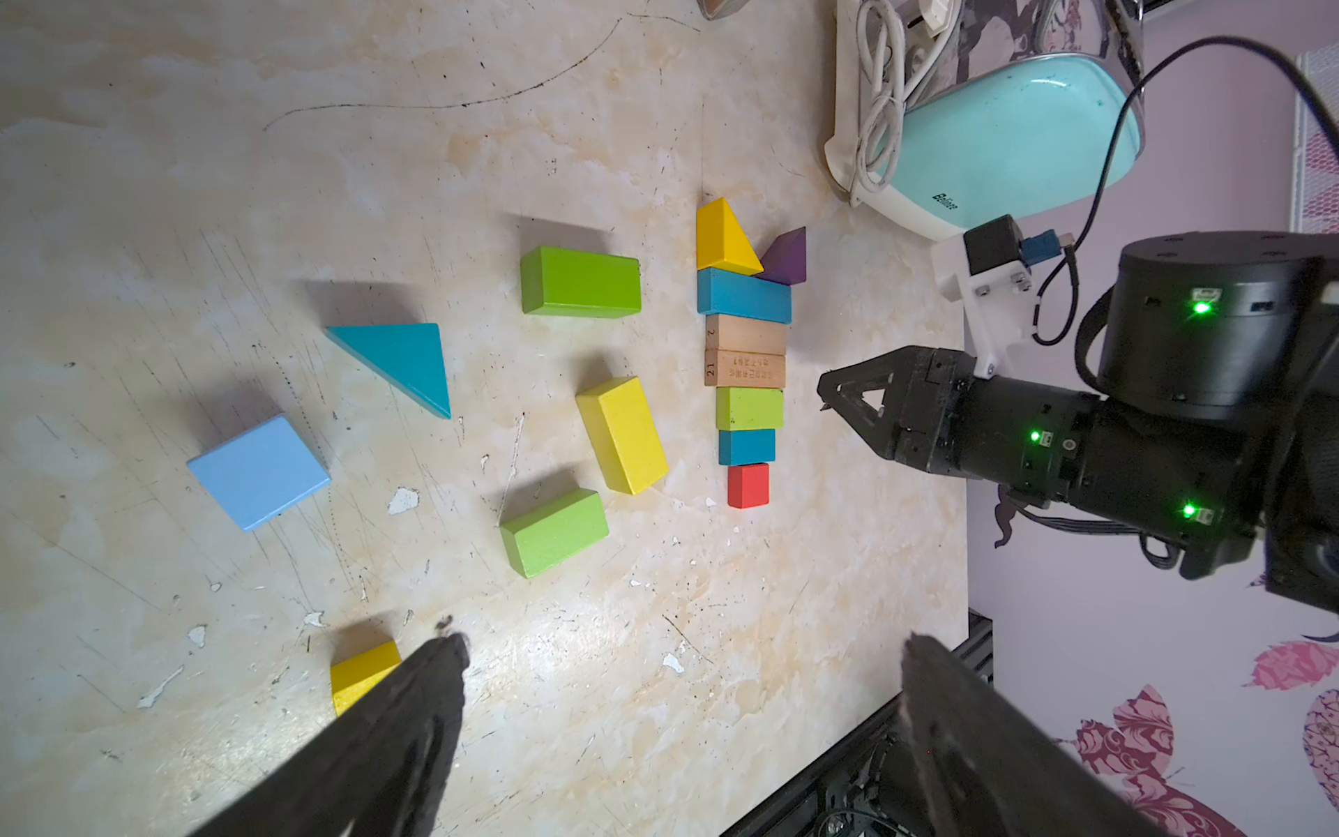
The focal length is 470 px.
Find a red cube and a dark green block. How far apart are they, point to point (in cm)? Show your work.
Red cube: at (746, 492), depth: about 35.0 cm
Dark green block: at (574, 283), depth: about 24.9 cm
Difference across the image: about 16.3 cm
Depth difference = 35.0 - 24.9 = 10.1 cm
Total distance = sqrt(difference across the image^2 + depth difference^2) = sqrt(16.3^2 + 10.1^2) = 19.2 cm
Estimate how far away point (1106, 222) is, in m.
0.58
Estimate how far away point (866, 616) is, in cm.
47.9
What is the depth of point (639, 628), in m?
0.31
